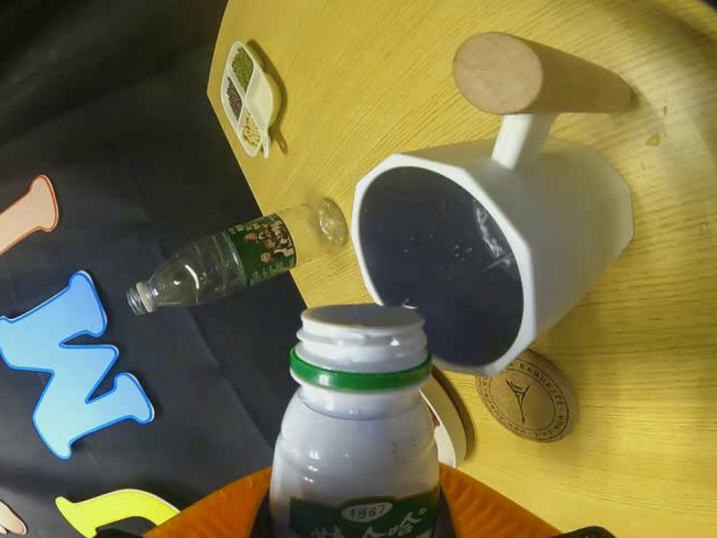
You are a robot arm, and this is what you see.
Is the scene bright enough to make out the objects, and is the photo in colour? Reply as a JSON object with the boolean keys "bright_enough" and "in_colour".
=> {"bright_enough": true, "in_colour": true}
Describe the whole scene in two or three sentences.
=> A light wood-grain tabletop, seen at a tilted angle, holds a white mug with a dark interior and a wooden handle, a clear plastic bottle with a green label, a small divided dish and a round brown coaster. A white bottle with a green ring around its neck is in the foreground, with orange gripper parts on either side of it. Behind the table is a dark cloth-like backdrop with colourful letter shapes, including a blue one.
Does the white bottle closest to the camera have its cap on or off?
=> Cap off
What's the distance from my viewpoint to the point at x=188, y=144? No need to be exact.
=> around 73 cm
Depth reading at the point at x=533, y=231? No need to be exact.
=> around 7 cm
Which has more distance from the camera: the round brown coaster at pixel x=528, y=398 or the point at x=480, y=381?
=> the point at x=480, y=381
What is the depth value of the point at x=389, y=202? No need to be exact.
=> around 11 cm
